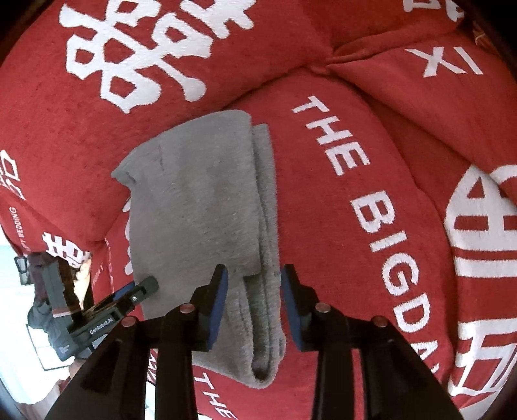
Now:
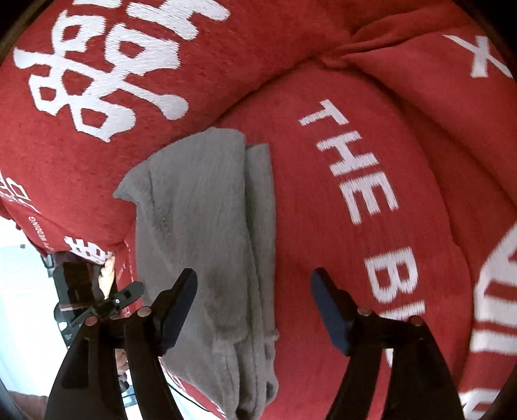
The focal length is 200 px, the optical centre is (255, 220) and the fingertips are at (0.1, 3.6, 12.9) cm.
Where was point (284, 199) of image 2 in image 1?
[282, 164]
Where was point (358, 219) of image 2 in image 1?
[341, 172]
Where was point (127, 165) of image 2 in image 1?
[135, 142]
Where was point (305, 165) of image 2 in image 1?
[297, 138]
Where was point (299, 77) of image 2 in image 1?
[292, 80]
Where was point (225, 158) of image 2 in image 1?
[236, 133]
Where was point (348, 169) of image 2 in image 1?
[331, 140]
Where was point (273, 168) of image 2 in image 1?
[272, 142]
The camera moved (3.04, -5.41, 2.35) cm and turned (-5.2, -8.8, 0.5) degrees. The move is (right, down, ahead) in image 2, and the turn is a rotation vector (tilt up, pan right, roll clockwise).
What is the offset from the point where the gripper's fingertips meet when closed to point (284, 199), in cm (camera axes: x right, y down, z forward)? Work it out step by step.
Same point in image 1: (282, 164)
Lens distortion: small
Without the rotation = (282, 164) rotated by (5.2, 8.8, -0.5) degrees = (315, 141)
Shift in y = 141 - 199 = -58 px
Pixels from centre = 141 - 220 = -79 px
Depth = (focal length · move down - pixels from centre · move ahead) / shift = (200 · (-5.41) - (-79) · 2.35) / (-58) = (-1082 - (-185.65)) / (-58) = -896.35 / (-58) = 15.5 cm
Right of the camera = (x - centre x) · depth / focal length = (284 - 255) · 15.5 / 200 = 2.2 cm
Down from the camera = (y - centre y) · depth / focal length = (199 - 220) · 15.5 / 200 = -1.6 cm
From the fingertips = (right, down, depth) - fingertips = (2.2, -1.6, 15.5) - (0.1, 3.6, 12.9) = (2.1, -5.2, 2.6) cm
Is that point where the fingertips would close? no
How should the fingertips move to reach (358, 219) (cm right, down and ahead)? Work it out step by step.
Same point in image 1: (341, 172)
Lens distortion: too large to triangulate
Depth by eye ≈ 11.5 cm
Right of the camera ≈ 6.5 cm
Down from the camera ≈ -0.1 cm
From the fingertips = (right, down, depth) - fingertips = (6.5, -0.1, 11.5) - (0.1, 3.6, 12.9) = (6.4, -3.7, -1.4) cm
Is that point where the fingertips would close? no
